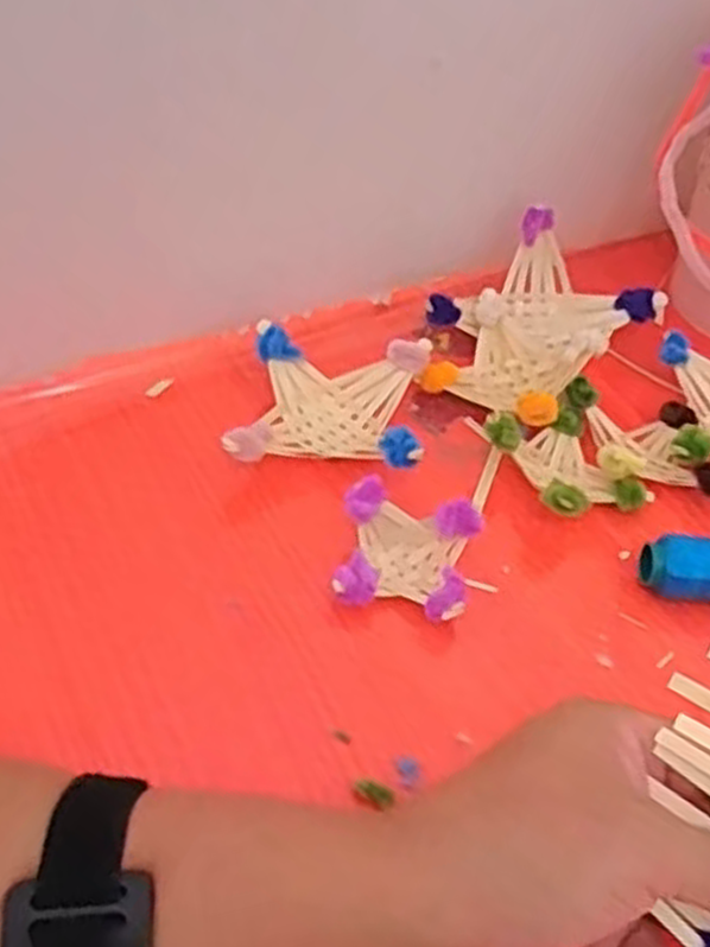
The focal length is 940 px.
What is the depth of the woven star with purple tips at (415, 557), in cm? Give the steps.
Endpoints: (344, 503), (480, 529)
Real span ~ 5.7 cm
Span in pixels = sqrt((480 - 344)**2 + (529 - 503)**2) = 138 px
Distance = focal length * real span / span in pixels = 940 * 5.7 / 138 = 38.8 cm
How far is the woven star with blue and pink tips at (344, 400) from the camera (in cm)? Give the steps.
Endpoints: (221, 443), (419, 443)
Real span ~ 9.2 cm
Span in pixels = 419 - 221 = 198 px
Distance = focal length * real span / span in pixels = 940 * 9.2 / 198 = 43.7 cm
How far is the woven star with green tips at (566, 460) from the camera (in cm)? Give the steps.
Endpoints: (480, 430), (652, 499)
Real span ~ 8.5 cm
Span in pixels = sqrt((652 - 480)**2 + (499 - 430)**2) = 185 px
Distance = focal length * real span / span in pixels = 940 * 8.5 / 185 = 43.2 cm
